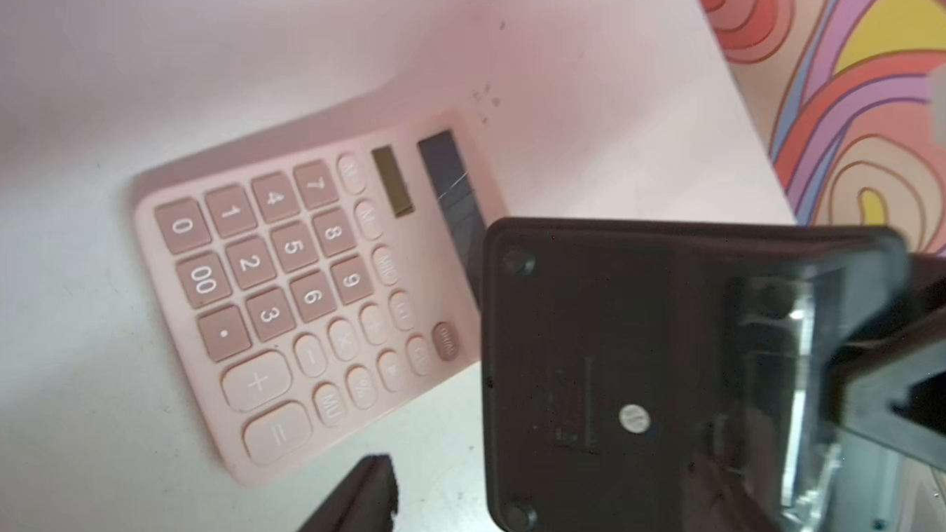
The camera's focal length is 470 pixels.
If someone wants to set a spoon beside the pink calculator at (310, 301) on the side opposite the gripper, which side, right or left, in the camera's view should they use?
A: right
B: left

B

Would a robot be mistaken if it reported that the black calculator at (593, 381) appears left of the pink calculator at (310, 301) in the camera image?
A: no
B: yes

B

